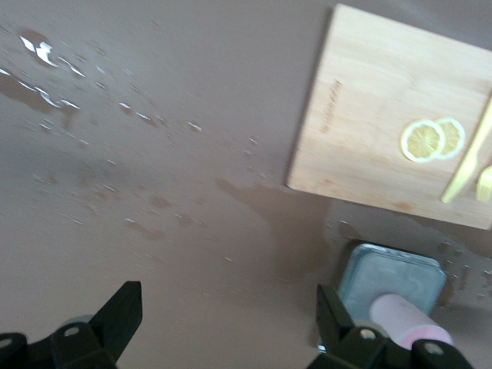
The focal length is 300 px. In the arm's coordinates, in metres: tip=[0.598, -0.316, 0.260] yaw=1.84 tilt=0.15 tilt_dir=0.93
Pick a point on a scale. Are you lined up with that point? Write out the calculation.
Scale: at (384, 270)
Going straight down, the gripper lands at: (223, 193)
Gap right in the picture ≈ 0.230 m
Gap up in the picture ≈ -0.117 m
Picture right, in the arm's axes = (cos(yaw), sin(yaw)) = (cos(1.84), sin(1.84)) = (-0.266, 0.964)
Picture up, in the arm's axes = (-sin(yaw), cos(yaw)) = (-0.964, -0.266)
Move = gap right × picture right + gap up × picture up = 0.230 × (-0.266, 0.964) + (-0.117) × (-0.964, -0.266) = (0.052, 0.253) m
New position = tip + move = (0.598, -0.316) + (0.052, 0.253) = (0.650, -0.063) m
Distance to move = √(0.052² + 0.253²) = 0.258 m
Lined up (within 0.02 m)? 0.258 ≥ 0.02, so no
